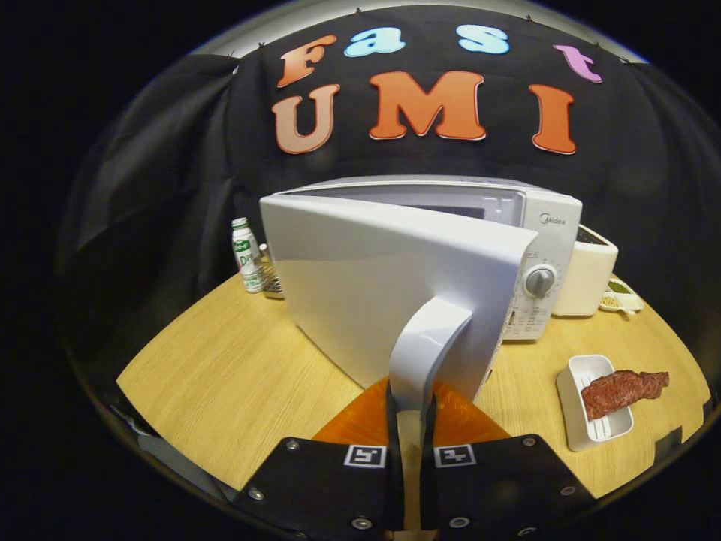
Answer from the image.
Q1. Guess how far the small white tray at (581, 409) is from the lens. Answer in a sentence.
A1. The small white tray at (581, 409) sits about 0.131 meters away.

Q2. What's the depth to the white appliance at (587, 274)? Answer in a sentence.
A2. It's roughly 0.277 meters from the lens.

Q3. Along the viewing direction, how far away is the point at (564, 409)? Tell me briefly.
A3. Depth: 0.165 meters.

Q4. How much distance separates the camera from the white bottle at (245, 255)? Tell me briefly.
A4. 0.558 meters or so.

Q5. Tell me whether the point at (265, 193) is closer to the camera than the point at (260, 427).
A5. No

Q6. Is the wooden table at (221, 375) nearer the camera than the point at (306, 409) is?
A6. No

